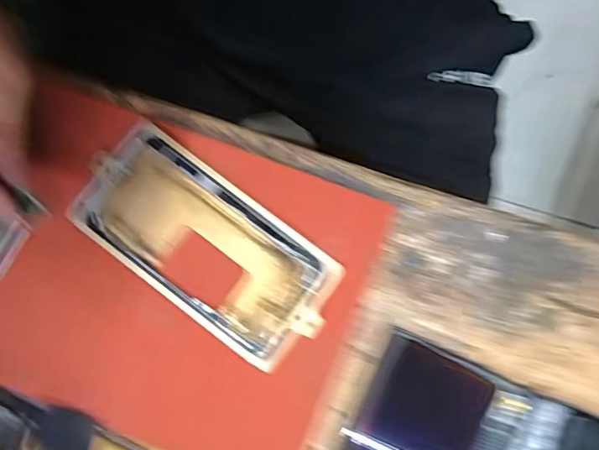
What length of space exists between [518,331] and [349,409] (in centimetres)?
12.4

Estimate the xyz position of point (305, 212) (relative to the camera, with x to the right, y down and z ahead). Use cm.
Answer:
(0.4, -0.8, 34.7)

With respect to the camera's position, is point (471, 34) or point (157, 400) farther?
point (471, 34)

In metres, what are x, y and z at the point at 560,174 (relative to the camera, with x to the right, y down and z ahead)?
(0.545, -0.106, 1.042)

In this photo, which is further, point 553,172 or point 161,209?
point 553,172

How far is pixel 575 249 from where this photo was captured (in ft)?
1.10

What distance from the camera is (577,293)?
13.11 inches

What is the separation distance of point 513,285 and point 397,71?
0.24m

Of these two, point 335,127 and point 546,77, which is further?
point 546,77

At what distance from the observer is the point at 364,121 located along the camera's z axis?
0.49 metres

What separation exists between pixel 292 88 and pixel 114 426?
330 mm

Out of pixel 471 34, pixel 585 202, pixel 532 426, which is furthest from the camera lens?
pixel 585 202

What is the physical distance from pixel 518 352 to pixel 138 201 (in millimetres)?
272

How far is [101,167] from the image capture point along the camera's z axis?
334 mm

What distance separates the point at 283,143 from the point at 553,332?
0.22 meters

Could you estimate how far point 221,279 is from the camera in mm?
332

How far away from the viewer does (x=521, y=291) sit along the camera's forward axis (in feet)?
1.09

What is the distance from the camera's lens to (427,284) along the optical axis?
0.34 m

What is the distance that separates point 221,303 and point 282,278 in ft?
0.14

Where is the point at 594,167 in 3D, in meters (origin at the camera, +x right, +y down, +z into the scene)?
(0.608, -0.118, 1.030)

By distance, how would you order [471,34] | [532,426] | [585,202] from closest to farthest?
[532,426] < [471,34] < [585,202]

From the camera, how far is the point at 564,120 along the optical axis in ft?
3.46

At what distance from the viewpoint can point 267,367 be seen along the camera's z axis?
1.044 ft
